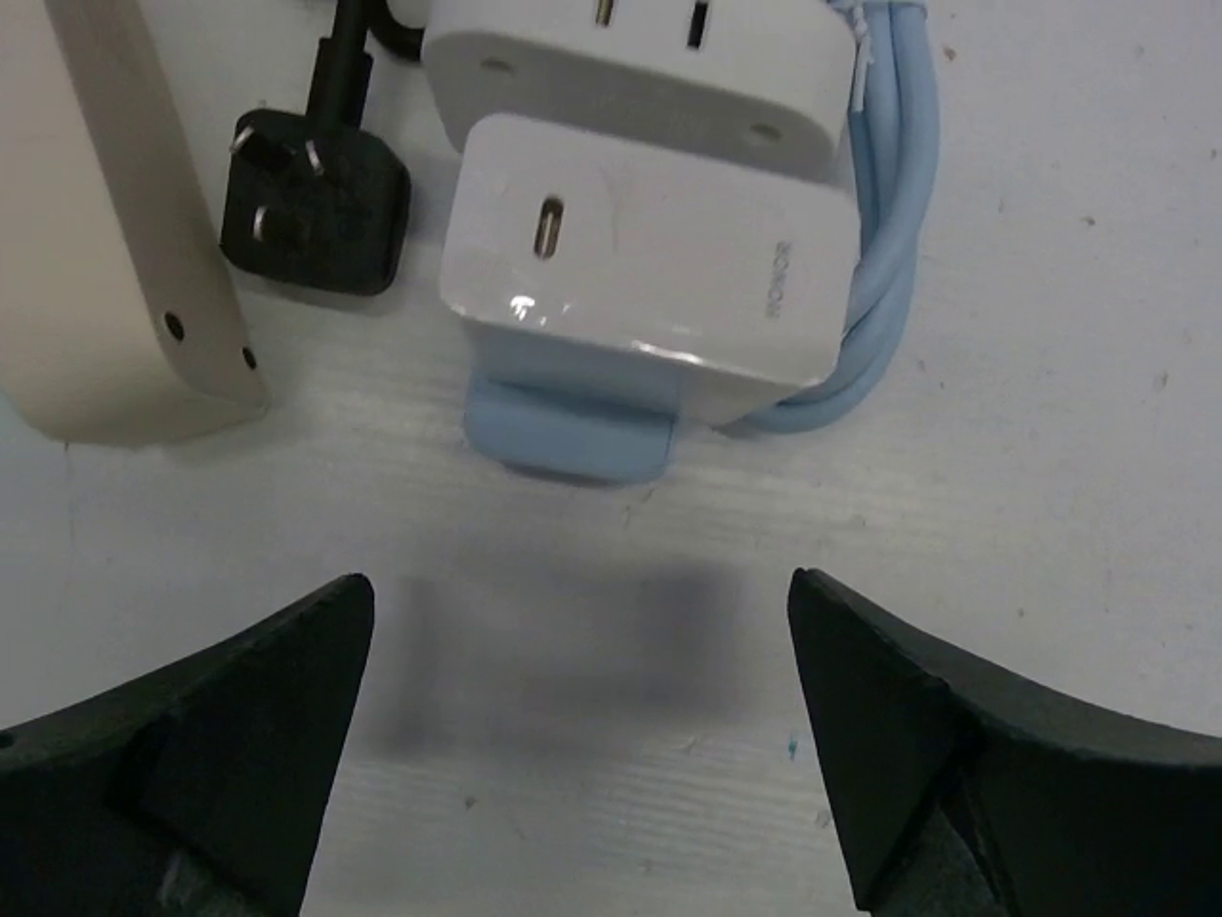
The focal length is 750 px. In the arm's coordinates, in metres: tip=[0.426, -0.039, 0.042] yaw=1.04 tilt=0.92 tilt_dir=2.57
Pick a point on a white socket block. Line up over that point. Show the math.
White socket block: pixel (640, 67)
Spot straight below the gripper: (580, 577)
Error right in the image ≈ 0.006 m
Error up in the image ≈ 0.074 m
Image right, in the arm's axes = (cos(yaw), sin(yaw)) = (cos(1.04), sin(1.04)) = (0.506, 0.862)
Image up, in the arm's axes = (-sin(yaw), cos(yaw)) = (-0.862, 0.506)
Move = error right × image right + error up × image up = 0.006 × (0.506, 0.862) + 0.074 × (-0.862, 0.506) = (-0.061, 0.043) m
Target = tip + move = (0.426, -0.039) + (-0.061, 0.043) = (0.365, 0.004) m
Distance to move = √((-0.061)² + 0.043²) = 0.075 m
Lined up to begin with (within 0.02 m)? 0.075 ≥ 0.02, so no
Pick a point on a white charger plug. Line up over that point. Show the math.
White charger plug: pixel (640, 268)
Spot straight below the gripper: (580, 577)
Error right in the image ≈ 0.005 m
Error up in the image ≈ 0.046 m
Image right, in the arm's axes = (cos(yaw), sin(yaw)) = (cos(1.04), sin(1.04)) = (0.506, 0.862)
Image up, in the arm's axes = (-sin(yaw), cos(yaw)) = (-0.862, 0.506)
Move = error right × image right + error up × image up = 0.005 × (0.506, 0.862) + 0.046 × (-0.862, 0.506) = (-0.037, 0.028) m
Target = tip + move = (0.426, -0.039) + (-0.037, 0.028) = (0.389, -0.011) m
Distance to move = √((-0.037)² + 0.028²) = 0.046 m
Lined up to begin with (within 0.02 m)? 0.046 ≥ 0.02, so no
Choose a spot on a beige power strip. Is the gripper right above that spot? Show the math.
Beige power strip: pixel (115, 230)
Spot straight below the gripper: (580, 577)
Error right in the image ≈ -0.084 m
Error up in the image ≈ 0.063 m
Image right, in the arm's axes = (cos(yaw), sin(yaw)) = (cos(1.04), sin(1.04)) = (0.506, 0.862)
Image up, in the arm's axes = (-sin(yaw), cos(yaw)) = (-0.862, 0.506)
Move = error right × image right + error up × image up = -0.084 × (0.506, 0.862) + 0.063 × (-0.862, 0.506) = (-0.097, -0.041) m
Target = tip + move = (0.426, -0.039) + (-0.097, -0.041) = (0.329, -0.080) m
Distance to move = √((-0.097)² + (-0.041)²) = 0.105 m
Lined up (within 0.02 m)? 0.105 ≥ 0.02, so no
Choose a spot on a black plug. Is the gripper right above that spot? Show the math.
Black plug: pixel (316, 191)
Spot straight below the gripper: (580, 577)
Error right in the image ≈ -0.058 m
Error up in the image ≈ 0.082 m
Image right, in the arm's axes = (cos(yaw), sin(yaw)) = (cos(1.04), sin(1.04)) = (0.506, 0.862)
Image up, in the arm's axes = (-sin(yaw), cos(yaw)) = (-0.862, 0.506)
Move = error right × image right + error up × image up = -0.058 × (0.506, 0.862) + 0.082 × (-0.862, 0.506) = (-0.100, -0.009) m
Target = tip + move = (0.426, -0.039) + (-0.100, -0.009) = (0.326, -0.048) m
Distance to move = √((-0.100)² + (-0.009)²) = 0.100 m
Lined up (within 0.02 m)? 0.100 ≥ 0.02, so no
